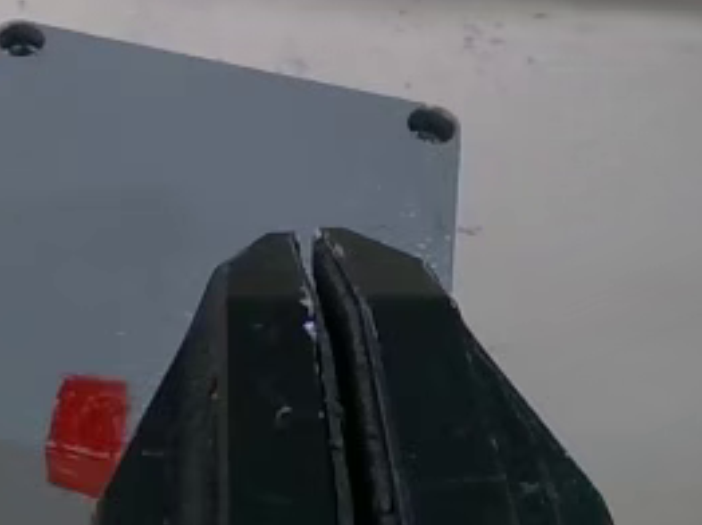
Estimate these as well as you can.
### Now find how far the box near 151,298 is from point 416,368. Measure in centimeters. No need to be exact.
7 cm.

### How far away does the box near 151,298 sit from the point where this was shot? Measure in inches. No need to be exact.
6 in.

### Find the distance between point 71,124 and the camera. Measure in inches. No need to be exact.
6 in.

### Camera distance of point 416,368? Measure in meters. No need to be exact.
0.07 m.

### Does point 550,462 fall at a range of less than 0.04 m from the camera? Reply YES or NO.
NO.

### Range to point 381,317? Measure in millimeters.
77 mm.

